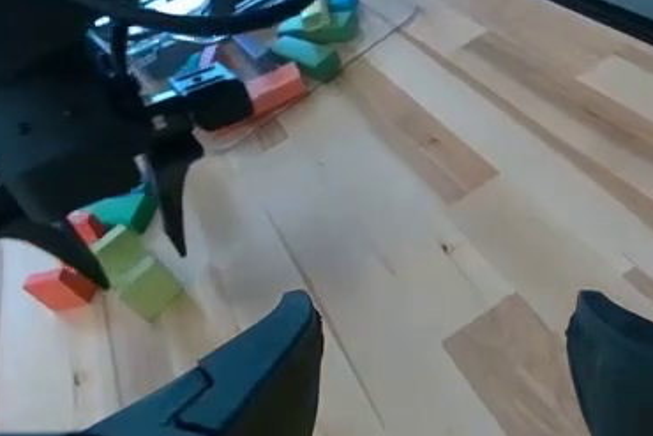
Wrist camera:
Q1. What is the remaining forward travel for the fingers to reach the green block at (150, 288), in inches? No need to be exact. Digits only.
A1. 8

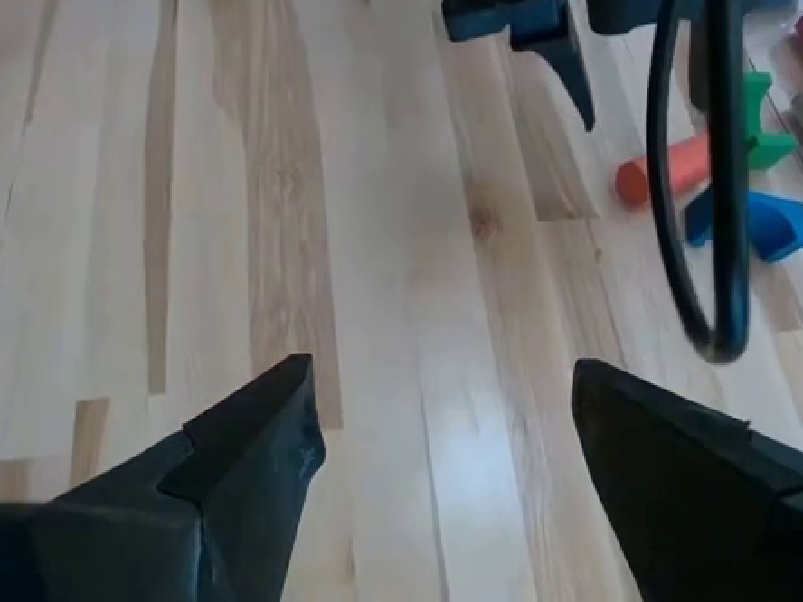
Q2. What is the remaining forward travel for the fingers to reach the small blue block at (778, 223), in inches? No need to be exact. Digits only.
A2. 10

